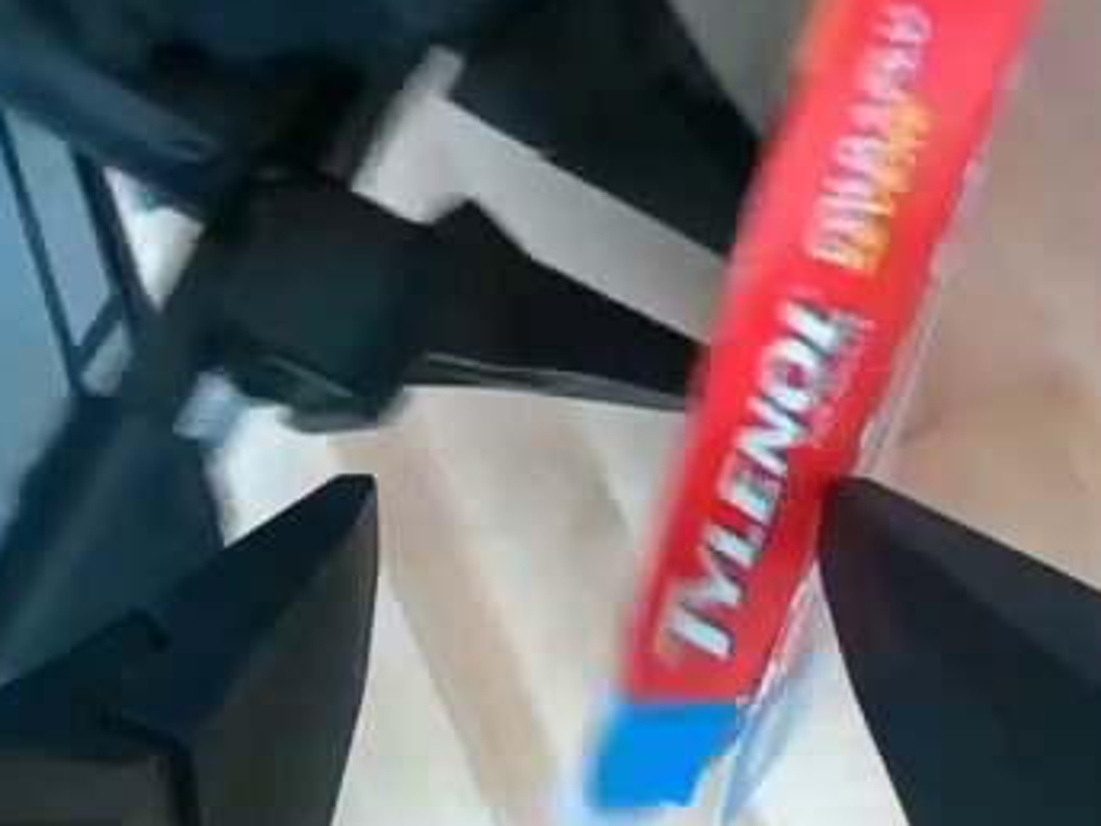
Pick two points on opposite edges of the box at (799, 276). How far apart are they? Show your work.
Physical size: about 1.9 cm
Endpoints: (735, 252), (915, 319)
Size in the image = sqrt((915 - 735)^2 + (319 - 252)^2) = 192 px
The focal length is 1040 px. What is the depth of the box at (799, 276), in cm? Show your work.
Depth = focal length * physical size / size in the image = 1040 * 1.9 / 192 = 10.3 cm
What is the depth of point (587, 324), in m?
0.14
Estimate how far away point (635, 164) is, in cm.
17.0
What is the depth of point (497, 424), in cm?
23.4
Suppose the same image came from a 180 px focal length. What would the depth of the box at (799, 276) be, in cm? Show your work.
Depth = focal length * physical size / size in the image = 180 * 1.9 / 192 = 1.8 cm
